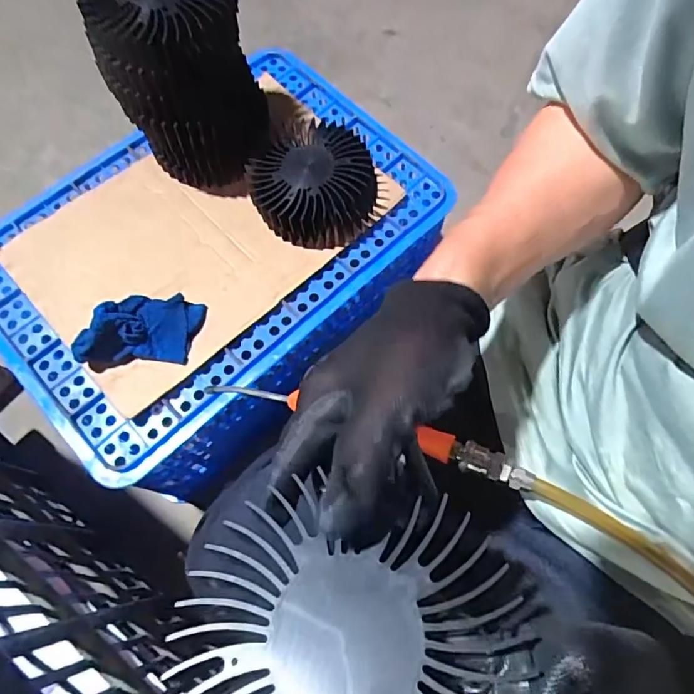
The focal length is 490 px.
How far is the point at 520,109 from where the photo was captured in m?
0.976

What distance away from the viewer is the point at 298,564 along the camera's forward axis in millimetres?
240

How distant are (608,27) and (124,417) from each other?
553 mm

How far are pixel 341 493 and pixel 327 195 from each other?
18.26 inches

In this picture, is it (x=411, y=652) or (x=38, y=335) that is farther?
(x=38, y=335)

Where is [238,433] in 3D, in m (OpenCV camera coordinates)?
(-0.149, 0.119, 0.672)

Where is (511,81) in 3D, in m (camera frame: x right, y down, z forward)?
(0.347, -0.559, 1.031)

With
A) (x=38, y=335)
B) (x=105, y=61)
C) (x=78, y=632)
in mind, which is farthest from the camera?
(x=38, y=335)

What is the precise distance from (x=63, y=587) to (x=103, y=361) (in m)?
0.237

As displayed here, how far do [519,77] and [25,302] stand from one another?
1003 mm

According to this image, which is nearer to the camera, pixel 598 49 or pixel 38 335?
pixel 598 49

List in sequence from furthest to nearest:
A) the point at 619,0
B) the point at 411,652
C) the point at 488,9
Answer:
the point at 488,9 → the point at 619,0 → the point at 411,652

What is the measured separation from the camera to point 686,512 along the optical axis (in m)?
0.310

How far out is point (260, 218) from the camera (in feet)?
2.112

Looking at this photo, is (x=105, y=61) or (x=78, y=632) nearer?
(x=78, y=632)

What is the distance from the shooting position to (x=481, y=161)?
3.290 feet

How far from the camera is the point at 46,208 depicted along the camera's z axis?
2.122 feet

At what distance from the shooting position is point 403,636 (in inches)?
8.58

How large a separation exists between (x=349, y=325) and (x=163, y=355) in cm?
26.1

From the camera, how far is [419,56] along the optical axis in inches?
44.58

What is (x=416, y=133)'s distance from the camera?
98.3 centimetres

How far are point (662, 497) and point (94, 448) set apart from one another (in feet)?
1.775

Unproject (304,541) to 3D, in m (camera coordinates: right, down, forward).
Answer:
(-0.021, 0.098, 0.246)
